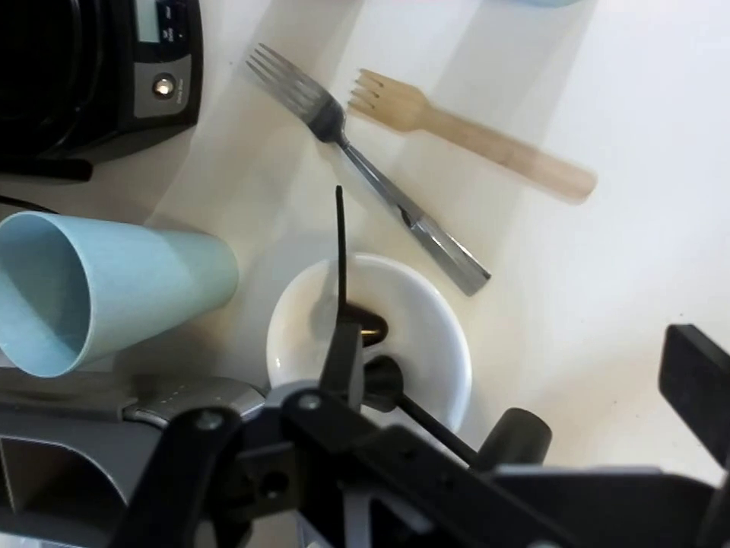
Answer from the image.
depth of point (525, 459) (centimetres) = 23.7
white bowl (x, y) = (430, 327)
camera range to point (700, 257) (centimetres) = 26.7
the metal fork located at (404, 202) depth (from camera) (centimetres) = 33.3
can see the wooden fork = yes
